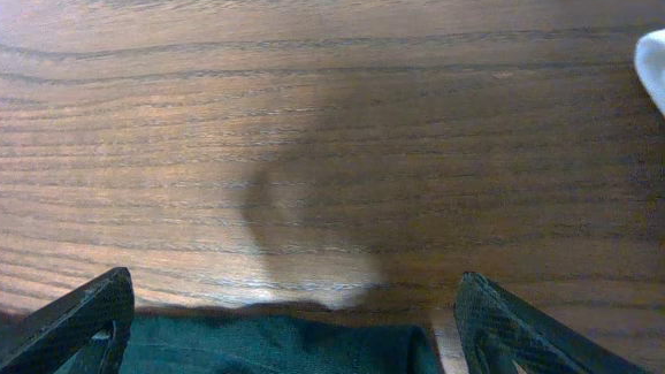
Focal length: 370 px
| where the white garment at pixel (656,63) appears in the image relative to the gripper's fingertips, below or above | above |
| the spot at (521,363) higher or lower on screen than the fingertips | lower |
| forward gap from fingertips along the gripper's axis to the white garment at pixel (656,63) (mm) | 25 |
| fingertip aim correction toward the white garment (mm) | right: 92 / up: 55 |
